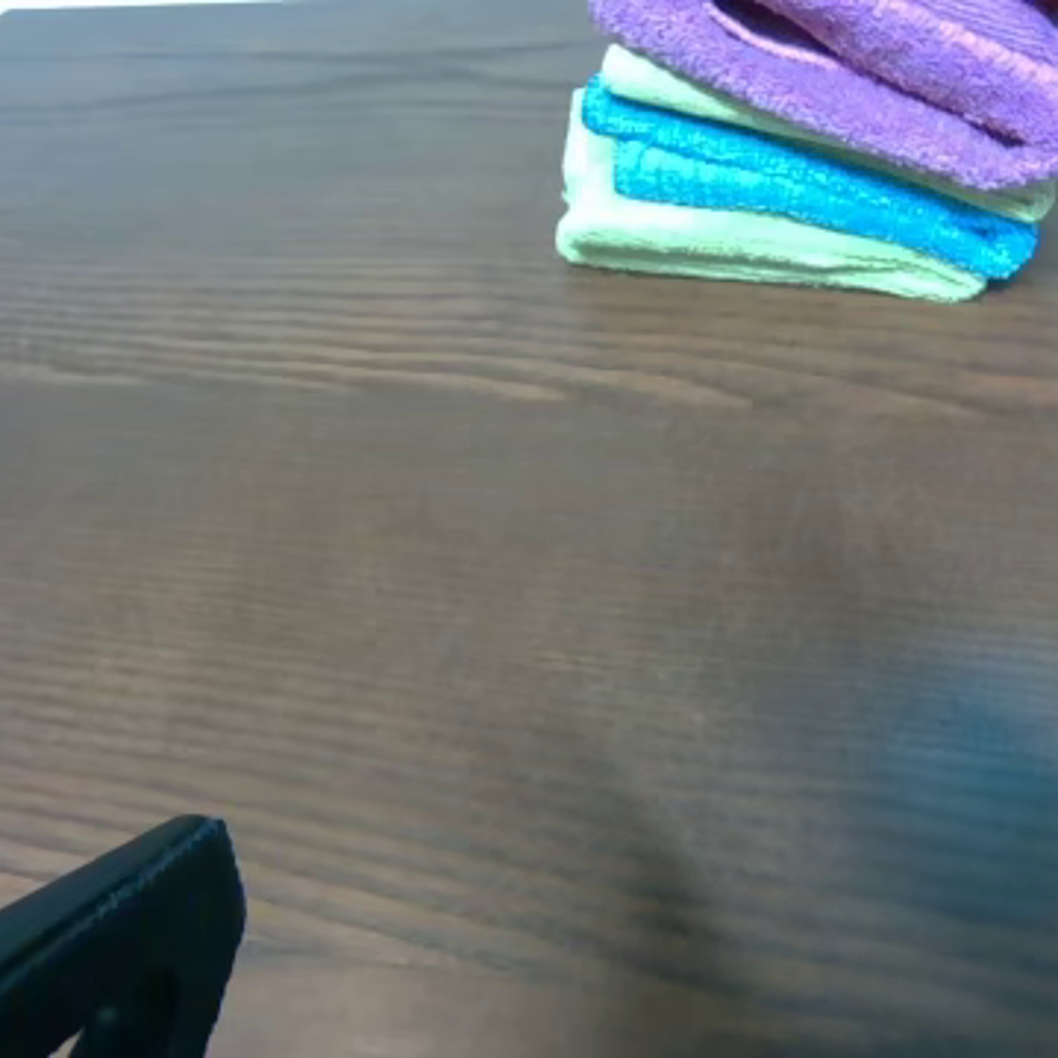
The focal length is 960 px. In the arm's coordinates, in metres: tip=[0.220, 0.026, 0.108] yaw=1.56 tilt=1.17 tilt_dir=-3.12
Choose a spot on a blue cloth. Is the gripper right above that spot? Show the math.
Blue cloth: pixel (806, 186)
Where the gripper would land: below the picture
Offset right in the picture: about 0.041 m
Offset up in the picture: about 0.255 m
Picture right, in the arm's axes = (cos(yaw), sin(yaw)) = (cos(1.56), sin(1.56)) = (0.011, 1.000)
Picture up, in the arm's axes = (-sin(yaw), cos(yaw)) = (-1.000, 0.011)
Move = offset right * picture right + offset up * picture up = 0.041 * (0.011, 1.000) + 0.255 * (-1.000, 0.011) = (-0.255, 0.044) m
Target = tip + move = (0.220, 0.026) + (-0.255, 0.044) = (-0.035, 0.070) m
Length of the move = sqrt((-0.255)^2 + 0.044^2) = 0.259 m
Lined up (within 0.02 m)? 0.259 >= 0.02, so no
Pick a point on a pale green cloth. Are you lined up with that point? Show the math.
Pale green cloth: pixel (745, 263)
Where the gripper would land: below the picture
Offset right in the picture: about 0.020 m
Offset up in the picture: about 0.262 m
Picture right, in the arm's axes = (cos(yaw), sin(yaw)) = (cos(1.56), sin(1.56)) = (0.011, 1.000)
Picture up, in the arm's axes = (-sin(yaw), cos(yaw)) = (-1.000, 0.011)
Move = offset right * picture right + offset up * picture up = 0.020 * (0.011, 1.000) + 0.262 * (-1.000, 0.011) = (-0.262, 0.023) m
Target = tip + move = (0.220, 0.026) + (-0.262, 0.023) = (-0.042, 0.049) m
Length of the move = sqrt((-0.262)^2 + 0.023^2) = 0.263 m
Lined up (within 0.02 m)? 0.263 >= 0.02, so no
